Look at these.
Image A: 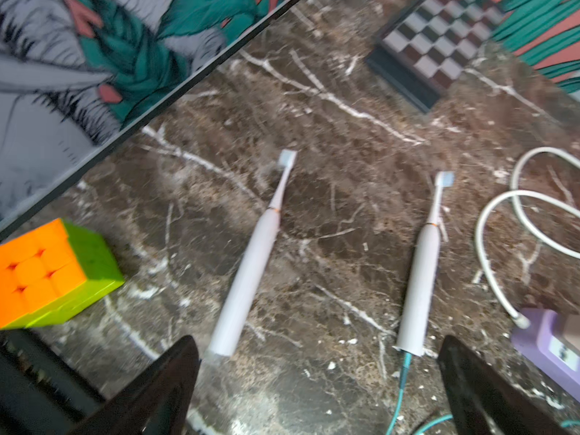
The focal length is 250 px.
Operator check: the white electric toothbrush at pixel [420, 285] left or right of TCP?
right
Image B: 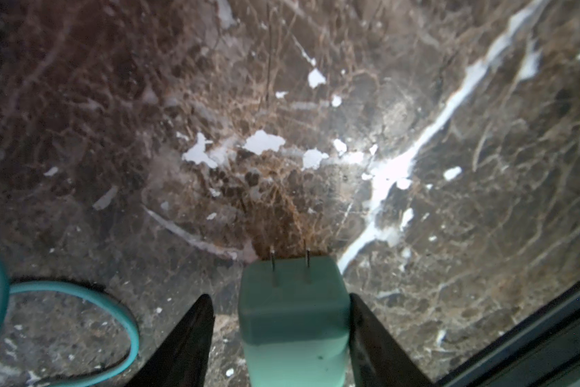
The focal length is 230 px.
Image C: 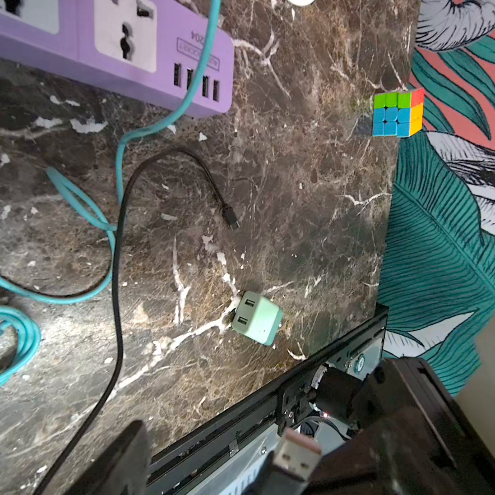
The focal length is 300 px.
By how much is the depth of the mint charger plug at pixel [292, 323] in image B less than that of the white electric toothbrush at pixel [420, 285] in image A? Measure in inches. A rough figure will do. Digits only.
7
